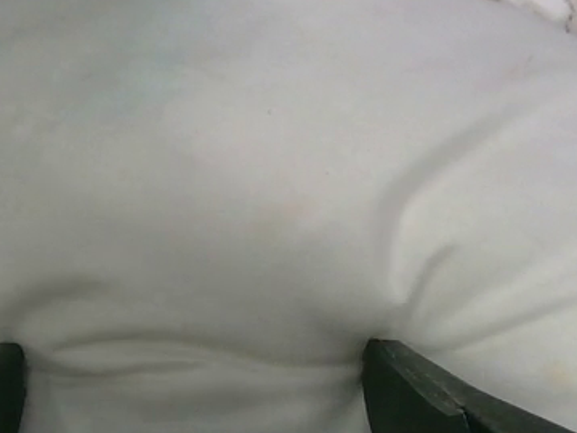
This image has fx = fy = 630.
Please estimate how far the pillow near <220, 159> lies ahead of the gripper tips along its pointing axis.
Still 3.1cm.
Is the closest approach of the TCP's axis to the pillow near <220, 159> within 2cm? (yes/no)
no
